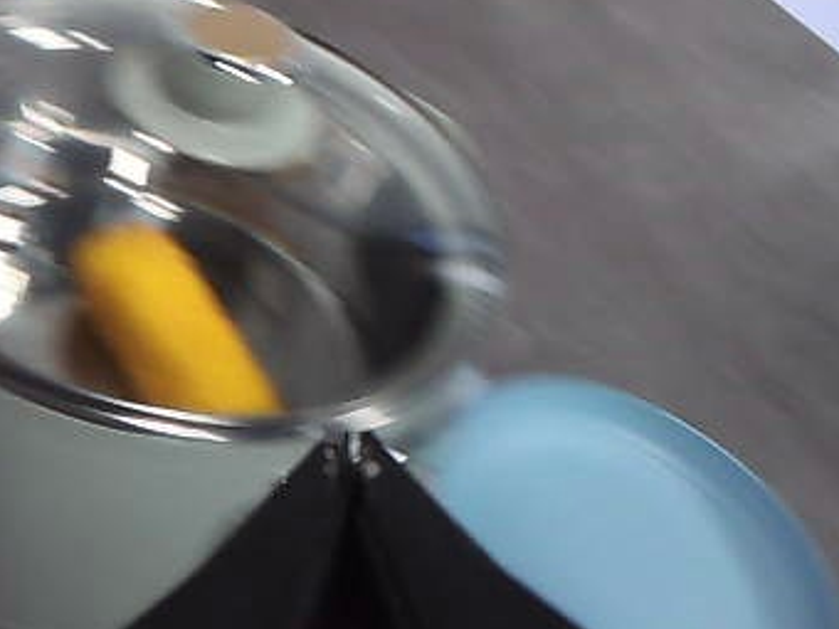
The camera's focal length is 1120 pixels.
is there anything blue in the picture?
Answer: yes, there is
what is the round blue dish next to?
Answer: it's next to the shiny metal pot.
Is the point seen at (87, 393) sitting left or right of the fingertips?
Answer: left
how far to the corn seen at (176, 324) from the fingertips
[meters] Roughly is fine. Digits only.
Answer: 0.28
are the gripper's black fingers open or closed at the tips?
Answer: the tips look closed together.
